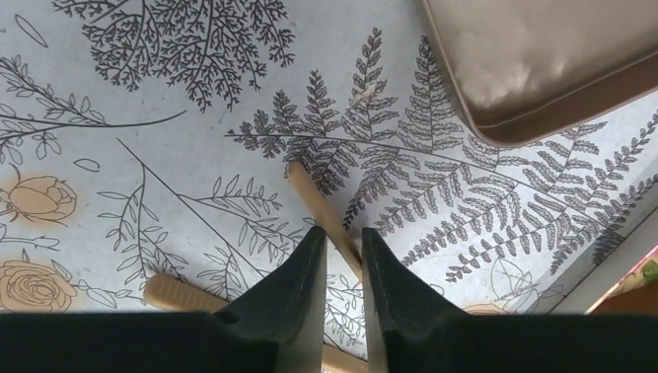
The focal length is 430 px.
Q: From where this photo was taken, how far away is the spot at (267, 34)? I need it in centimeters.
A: 11.6 cm
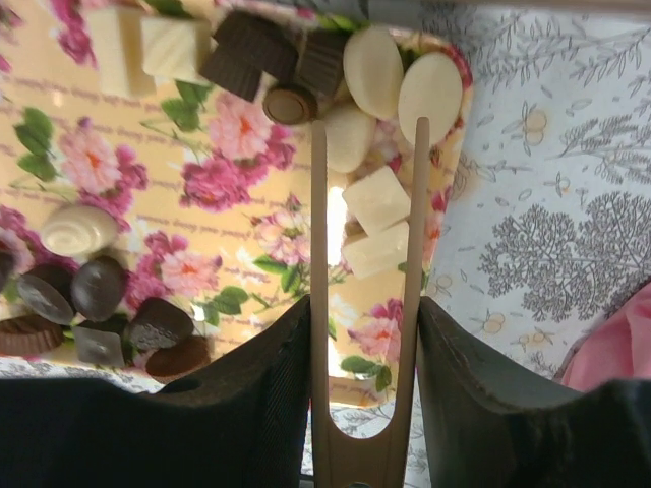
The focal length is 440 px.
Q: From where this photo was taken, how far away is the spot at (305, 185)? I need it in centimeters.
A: 22.7 cm
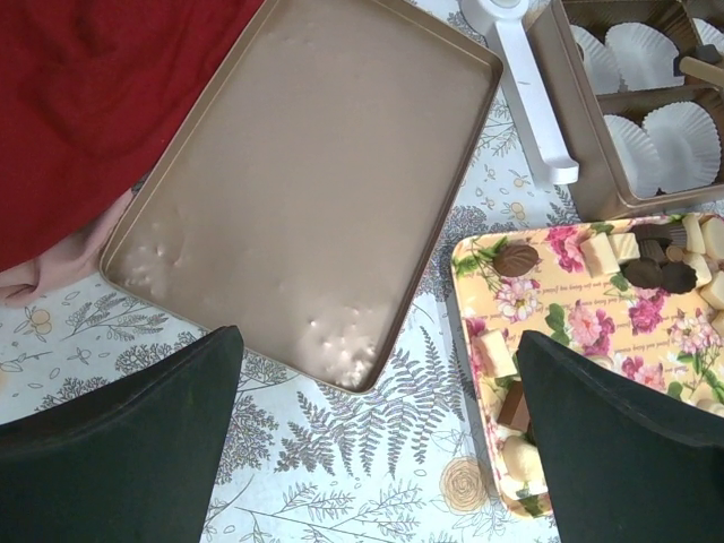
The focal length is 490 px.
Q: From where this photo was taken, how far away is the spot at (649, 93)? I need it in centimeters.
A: 42.6 cm
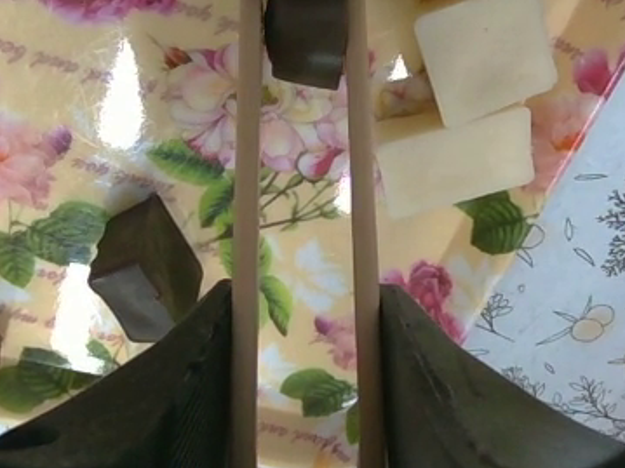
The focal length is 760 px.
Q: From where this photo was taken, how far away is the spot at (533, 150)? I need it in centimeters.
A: 18.1 cm
